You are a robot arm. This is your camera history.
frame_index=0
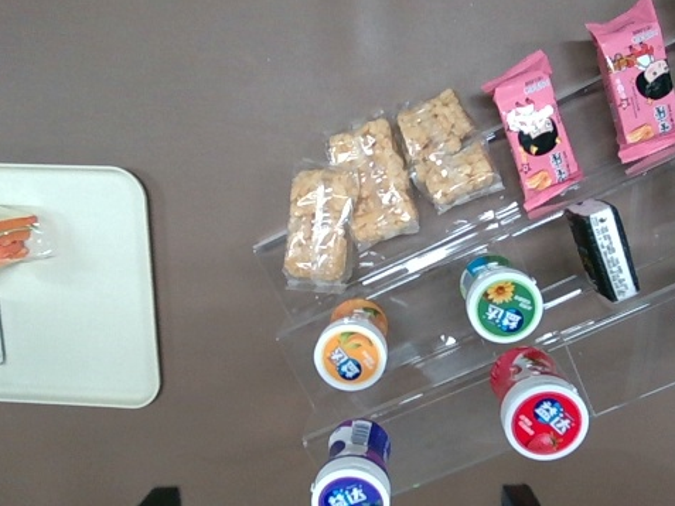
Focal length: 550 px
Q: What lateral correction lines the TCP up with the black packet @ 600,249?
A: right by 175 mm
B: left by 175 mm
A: A
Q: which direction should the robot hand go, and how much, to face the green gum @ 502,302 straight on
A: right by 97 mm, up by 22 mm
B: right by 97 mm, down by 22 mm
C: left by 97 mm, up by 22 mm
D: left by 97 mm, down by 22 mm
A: A
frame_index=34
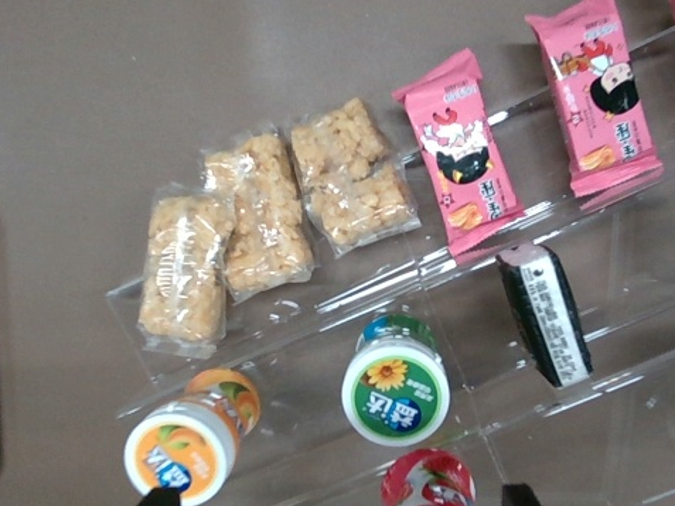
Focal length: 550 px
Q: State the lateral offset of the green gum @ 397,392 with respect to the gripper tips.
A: Right by 17 mm
